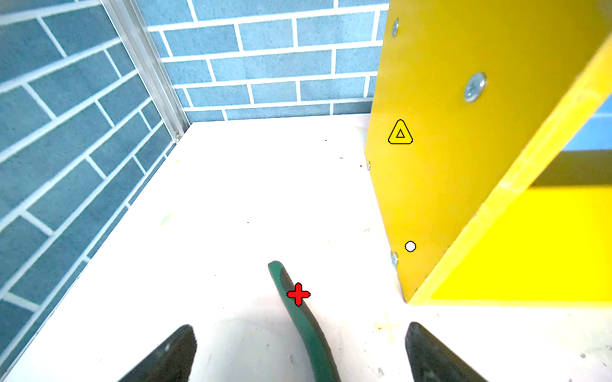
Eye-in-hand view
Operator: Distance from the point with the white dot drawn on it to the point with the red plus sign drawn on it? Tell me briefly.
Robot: Just about 9.2 centimetres.
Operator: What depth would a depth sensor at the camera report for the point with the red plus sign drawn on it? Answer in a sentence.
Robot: That's 17.0 centimetres.
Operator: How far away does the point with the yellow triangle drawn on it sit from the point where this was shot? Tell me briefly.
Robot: Estimated at 17.5 centimetres.
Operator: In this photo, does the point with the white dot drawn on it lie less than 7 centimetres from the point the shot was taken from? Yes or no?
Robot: no
